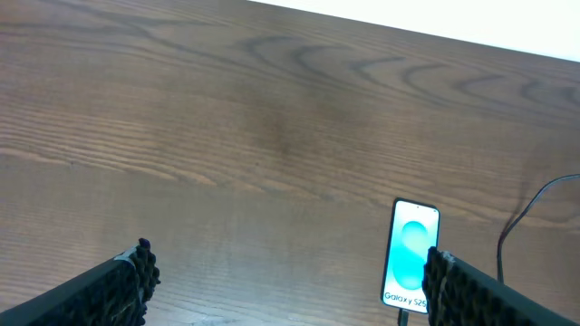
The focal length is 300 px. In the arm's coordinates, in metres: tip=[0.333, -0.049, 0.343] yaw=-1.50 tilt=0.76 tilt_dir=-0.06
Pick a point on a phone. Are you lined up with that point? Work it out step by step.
Phone: pixel (413, 235)
Spot straight below the gripper: (260, 256)
Offset right in the picture ≈ 0.234 m
Offset up in the picture ≈ 0.032 m
Picture right, in the arm's axes = (cos(yaw), sin(yaw)) = (cos(-1.50), sin(-1.50)) = (0.071, -0.997)
Picture up, in the arm's axes = (-sin(yaw), cos(yaw)) = (0.997, 0.071)
Move = offset right × picture right + offset up × picture up = 0.234 × (0.071, -0.997) + 0.032 × (0.997, 0.071) = (0.049, -0.231) m
Target = tip + move = (0.333, -0.049) + (0.049, -0.231) = (0.382, -0.280) m
Distance to move = √(0.049² + (-0.231)²) = 0.236 m
Lined up (within 0.02 m)? 0.236 ≥ 0.02, so no
